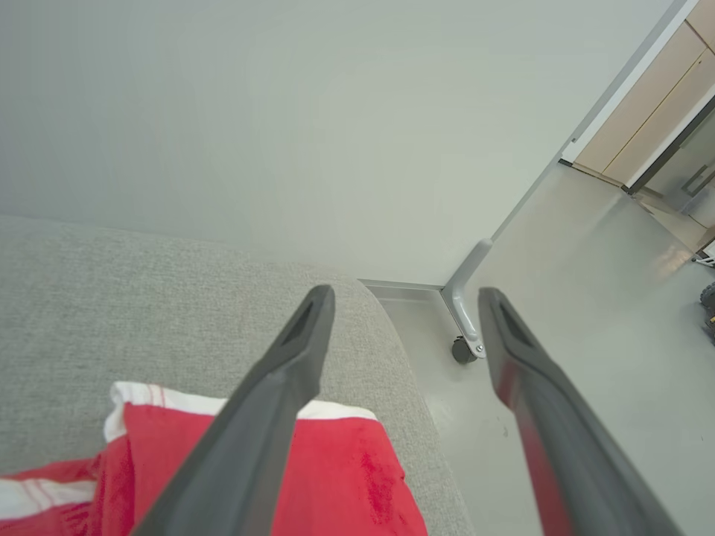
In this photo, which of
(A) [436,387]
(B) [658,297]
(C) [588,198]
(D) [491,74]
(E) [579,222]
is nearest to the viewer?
(D) [491,74]

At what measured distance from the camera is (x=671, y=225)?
120.52 inches

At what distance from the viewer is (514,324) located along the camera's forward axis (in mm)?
86

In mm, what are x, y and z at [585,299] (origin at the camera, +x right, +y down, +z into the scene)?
(996, 139, 1514)

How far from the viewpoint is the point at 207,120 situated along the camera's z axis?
1.614ft

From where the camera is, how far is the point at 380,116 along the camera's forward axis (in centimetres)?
54.4

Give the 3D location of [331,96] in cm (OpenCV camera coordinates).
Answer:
(-3.4, -23.6, 50.7)

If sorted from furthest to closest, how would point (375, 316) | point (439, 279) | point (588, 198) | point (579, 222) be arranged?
point (588, 198)
point (579, 222)
point (439, 279)
point (375, 316)

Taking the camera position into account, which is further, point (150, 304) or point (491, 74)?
point (491, 74)

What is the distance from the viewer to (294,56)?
1.515 feet

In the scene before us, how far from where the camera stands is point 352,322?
313 mm

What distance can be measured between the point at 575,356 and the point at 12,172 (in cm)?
145.7

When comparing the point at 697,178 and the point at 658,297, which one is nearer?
the point at 658,297

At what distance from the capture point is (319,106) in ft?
1.685

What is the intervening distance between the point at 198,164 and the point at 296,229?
0.609 feet

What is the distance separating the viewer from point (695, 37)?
7.525 ft

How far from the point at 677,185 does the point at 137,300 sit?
14.910 ft

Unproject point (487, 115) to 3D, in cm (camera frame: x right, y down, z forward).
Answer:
(21.6, -25.3, 58.7)

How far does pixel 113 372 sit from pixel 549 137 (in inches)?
28.42

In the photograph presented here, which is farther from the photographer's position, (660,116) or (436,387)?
(660,116)

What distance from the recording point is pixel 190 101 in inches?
18.55

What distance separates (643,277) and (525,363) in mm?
2480
